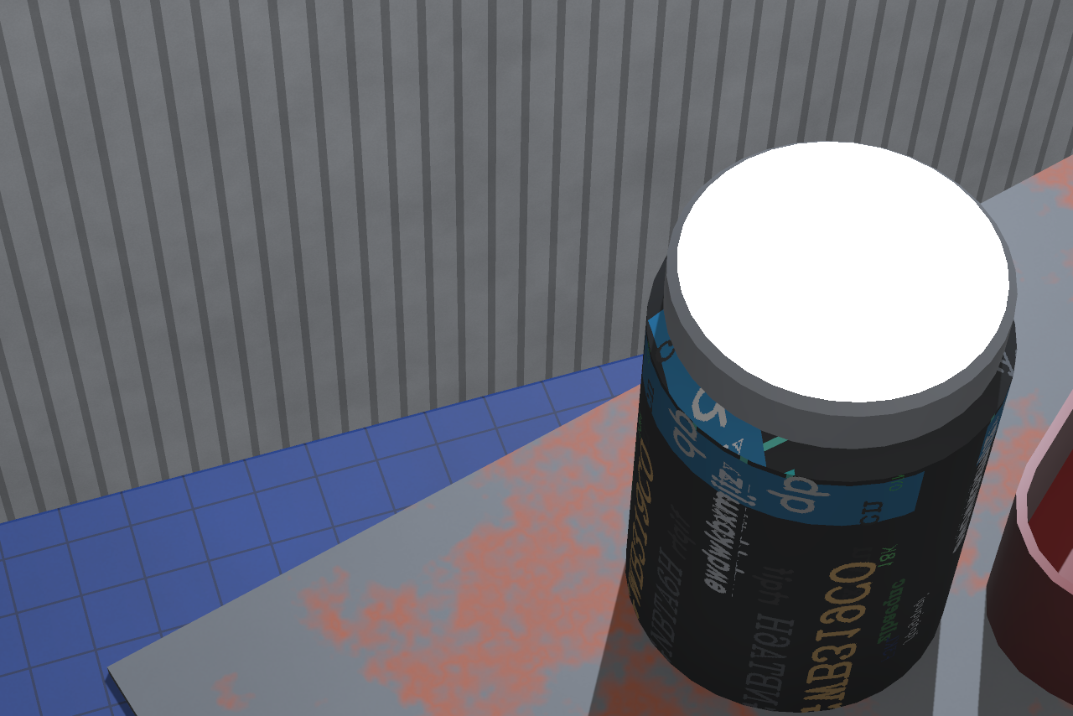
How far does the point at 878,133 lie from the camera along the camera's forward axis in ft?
3.949

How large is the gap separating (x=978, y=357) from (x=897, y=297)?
0.067 ft

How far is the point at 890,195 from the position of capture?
499mm

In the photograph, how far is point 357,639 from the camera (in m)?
0.575

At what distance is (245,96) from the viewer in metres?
1.036

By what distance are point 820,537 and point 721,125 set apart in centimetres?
67.6

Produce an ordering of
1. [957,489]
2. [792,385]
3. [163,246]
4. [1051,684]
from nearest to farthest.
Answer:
1. [792,385]
2. [957,489]
3. [1051,684]
4. [163,246]

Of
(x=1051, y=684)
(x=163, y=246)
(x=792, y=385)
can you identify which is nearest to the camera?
(x=792, y=385)

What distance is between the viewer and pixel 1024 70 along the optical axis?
1202mm

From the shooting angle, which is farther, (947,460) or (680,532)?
(680,532)

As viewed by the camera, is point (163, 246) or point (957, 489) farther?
point (163, 246)

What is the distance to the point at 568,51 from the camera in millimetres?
1081

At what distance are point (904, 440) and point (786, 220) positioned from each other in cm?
5.1

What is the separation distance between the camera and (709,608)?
1.754 ft

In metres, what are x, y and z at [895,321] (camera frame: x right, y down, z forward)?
(0.070, -0.007, 0.480)

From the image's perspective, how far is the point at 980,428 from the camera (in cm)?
48.9

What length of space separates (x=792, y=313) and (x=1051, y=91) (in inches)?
30.75

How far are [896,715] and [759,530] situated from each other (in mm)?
88

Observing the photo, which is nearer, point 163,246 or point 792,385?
point 792,385

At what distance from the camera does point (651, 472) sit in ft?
1.715

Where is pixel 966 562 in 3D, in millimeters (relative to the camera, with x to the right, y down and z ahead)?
(104, 49, 590)

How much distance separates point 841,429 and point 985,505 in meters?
0.139

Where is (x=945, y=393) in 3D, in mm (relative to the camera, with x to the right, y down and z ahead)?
(79, 7, 472)
